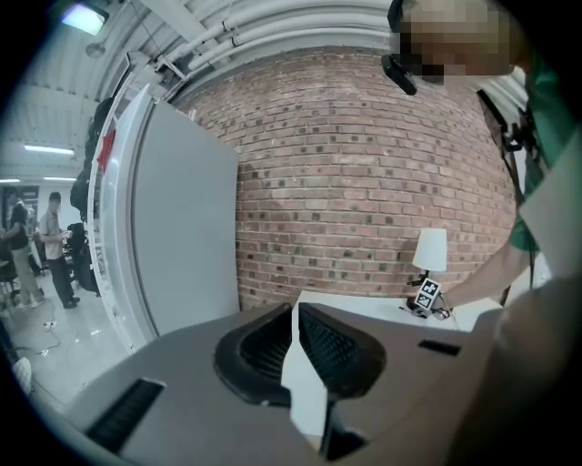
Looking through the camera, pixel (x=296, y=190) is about 69.0 cm away.
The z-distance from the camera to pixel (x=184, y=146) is 36.2 cm.
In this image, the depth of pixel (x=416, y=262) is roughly 47.1 cm.
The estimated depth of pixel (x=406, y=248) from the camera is 57.4 cm.
